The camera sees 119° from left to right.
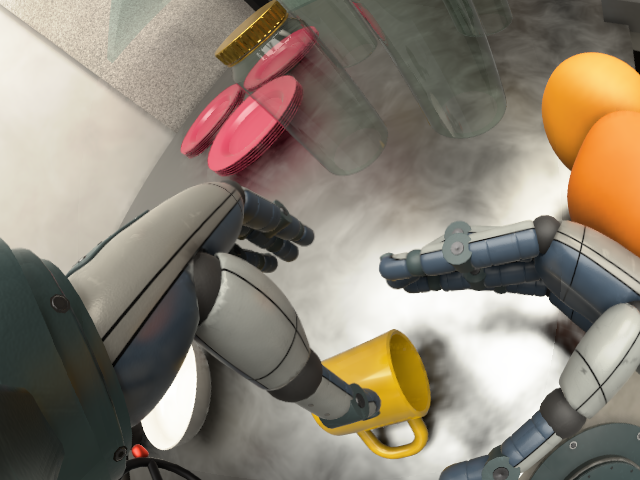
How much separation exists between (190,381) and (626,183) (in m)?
0.503

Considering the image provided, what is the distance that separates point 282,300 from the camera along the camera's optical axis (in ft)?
0.299

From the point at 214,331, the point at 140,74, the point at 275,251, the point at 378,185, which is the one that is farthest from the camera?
the point at 140,74

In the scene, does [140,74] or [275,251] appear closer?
[275,251]

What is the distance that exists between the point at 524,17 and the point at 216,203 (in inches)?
21.03

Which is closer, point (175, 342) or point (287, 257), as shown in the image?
point (175, 342)

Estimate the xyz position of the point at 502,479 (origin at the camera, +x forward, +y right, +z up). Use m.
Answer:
(0.082, 0.073, -0.096)

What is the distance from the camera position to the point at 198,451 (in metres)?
0.333

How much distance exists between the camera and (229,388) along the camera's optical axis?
35.3cm

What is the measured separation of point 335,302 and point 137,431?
0.459 m

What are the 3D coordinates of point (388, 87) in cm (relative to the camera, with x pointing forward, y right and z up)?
(43.2, 10.6, 23.7)

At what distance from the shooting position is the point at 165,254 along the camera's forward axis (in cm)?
6.9

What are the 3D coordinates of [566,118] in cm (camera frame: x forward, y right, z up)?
(12.5, 13.8, 6.8)

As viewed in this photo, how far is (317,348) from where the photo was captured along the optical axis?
30.4 centimetres

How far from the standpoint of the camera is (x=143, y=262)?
6.3cm

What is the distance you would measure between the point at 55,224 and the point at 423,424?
1.530m

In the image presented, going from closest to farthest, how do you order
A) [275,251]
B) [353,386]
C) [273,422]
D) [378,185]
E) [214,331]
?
[214,331]
[353,386]
[275,251]
[273,422]
[378,185]

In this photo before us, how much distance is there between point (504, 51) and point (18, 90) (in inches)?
63.67

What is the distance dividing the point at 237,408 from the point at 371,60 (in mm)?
600

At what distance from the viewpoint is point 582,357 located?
0.079m

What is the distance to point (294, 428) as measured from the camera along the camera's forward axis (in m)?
0.274

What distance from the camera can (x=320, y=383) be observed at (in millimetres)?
102

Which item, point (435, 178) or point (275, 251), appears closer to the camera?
point (275, 251)
